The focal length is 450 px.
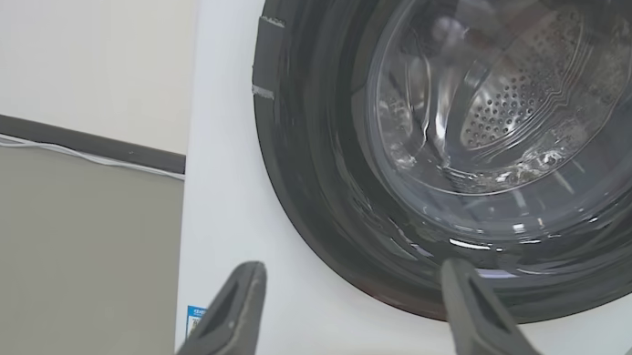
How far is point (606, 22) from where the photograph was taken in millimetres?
392

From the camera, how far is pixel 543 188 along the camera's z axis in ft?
1.51

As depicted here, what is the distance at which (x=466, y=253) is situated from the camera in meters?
0.45

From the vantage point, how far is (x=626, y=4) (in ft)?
1.23

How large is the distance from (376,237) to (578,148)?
0.783 ft

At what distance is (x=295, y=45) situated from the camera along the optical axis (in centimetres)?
36.8

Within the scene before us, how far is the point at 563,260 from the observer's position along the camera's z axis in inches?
17.38

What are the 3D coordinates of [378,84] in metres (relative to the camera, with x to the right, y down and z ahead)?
(0.058, -0.086, 0.415)

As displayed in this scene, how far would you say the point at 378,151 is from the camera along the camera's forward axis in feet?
1.45

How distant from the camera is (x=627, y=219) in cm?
41.6

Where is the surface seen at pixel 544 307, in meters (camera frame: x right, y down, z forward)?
(0.250, 0.142, 0.459)

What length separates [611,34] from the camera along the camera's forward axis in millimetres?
397

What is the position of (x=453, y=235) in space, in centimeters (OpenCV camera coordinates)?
(14.5, 6.1, 45.8)
